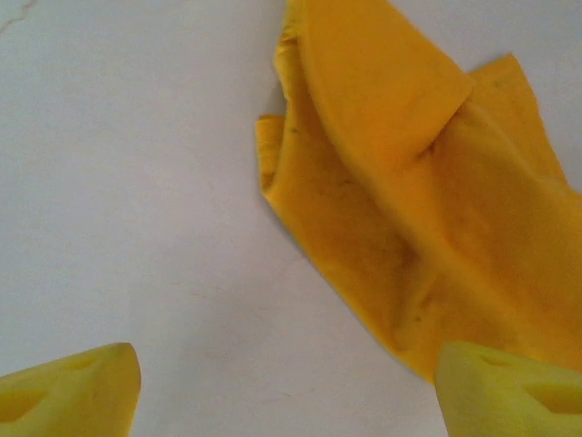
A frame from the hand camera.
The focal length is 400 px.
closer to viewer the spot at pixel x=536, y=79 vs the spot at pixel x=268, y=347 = spot at pixel x=268, y=347
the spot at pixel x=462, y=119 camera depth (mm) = 179
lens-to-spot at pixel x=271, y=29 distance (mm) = 226
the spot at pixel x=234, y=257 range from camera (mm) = 210
